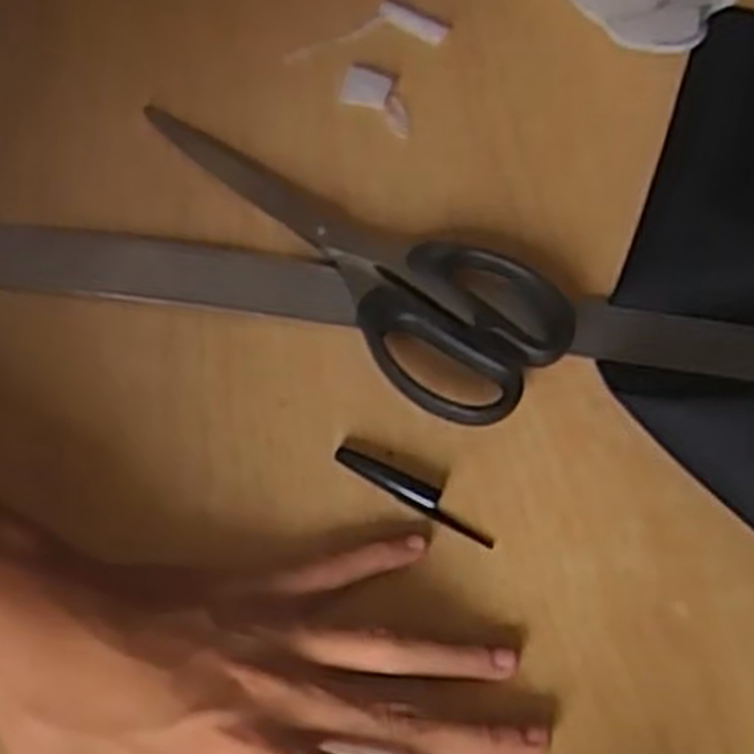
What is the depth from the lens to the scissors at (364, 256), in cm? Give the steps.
Opposite edges: (149, 121), (573, 303)
Physical span across the line of sight ≈ 19.0 cm
Apparent span = √((573 − 149)² + (303 − 121)²) = 461 px
Focal length ≈ 1060 px
Distance from the camera = focal length × physical span ÷ apparent span = 1060 × 19.0 ÷ 461 = 43.7 cm
